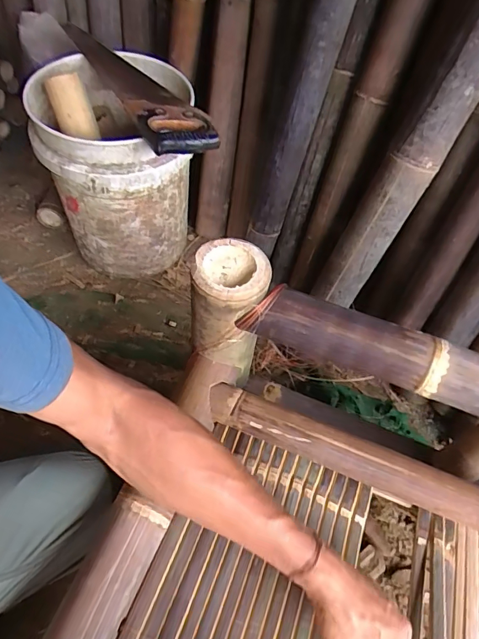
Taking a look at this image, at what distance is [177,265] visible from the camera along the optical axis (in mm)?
1049

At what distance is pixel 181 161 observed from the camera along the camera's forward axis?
0.801m

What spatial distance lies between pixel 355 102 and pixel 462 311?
1.270ft

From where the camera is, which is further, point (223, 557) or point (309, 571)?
point (223, 557)

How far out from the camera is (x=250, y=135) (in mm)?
898

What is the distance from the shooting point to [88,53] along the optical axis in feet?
2.769

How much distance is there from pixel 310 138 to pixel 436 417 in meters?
0.602

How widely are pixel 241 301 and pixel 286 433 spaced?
18.1 cm

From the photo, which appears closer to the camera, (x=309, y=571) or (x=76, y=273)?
(x=309, y=571)

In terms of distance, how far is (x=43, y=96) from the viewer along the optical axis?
31.89 inches

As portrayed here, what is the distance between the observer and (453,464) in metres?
0.555

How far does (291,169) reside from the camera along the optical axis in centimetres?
80.2

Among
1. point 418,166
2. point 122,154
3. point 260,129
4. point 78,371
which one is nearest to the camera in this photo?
point 78,371

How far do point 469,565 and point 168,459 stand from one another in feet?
1.151

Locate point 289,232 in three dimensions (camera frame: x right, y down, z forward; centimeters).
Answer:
(10.1, -17.7, 89.6)

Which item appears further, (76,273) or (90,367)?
(76,273)

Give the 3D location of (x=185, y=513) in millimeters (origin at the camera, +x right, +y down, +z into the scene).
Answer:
(-47, 169, 385)

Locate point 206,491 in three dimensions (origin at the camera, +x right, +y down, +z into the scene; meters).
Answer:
(-0.028, 0.146, 0.372)

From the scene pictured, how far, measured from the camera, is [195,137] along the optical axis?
0.692 metres

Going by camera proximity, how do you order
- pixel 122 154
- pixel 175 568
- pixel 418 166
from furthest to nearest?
pixel 122 154
pixel 418 166
pixel 175 568

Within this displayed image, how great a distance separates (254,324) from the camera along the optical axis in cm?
46.3

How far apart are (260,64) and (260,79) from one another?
1.00 inches

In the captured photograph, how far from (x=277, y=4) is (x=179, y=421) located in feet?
2.330
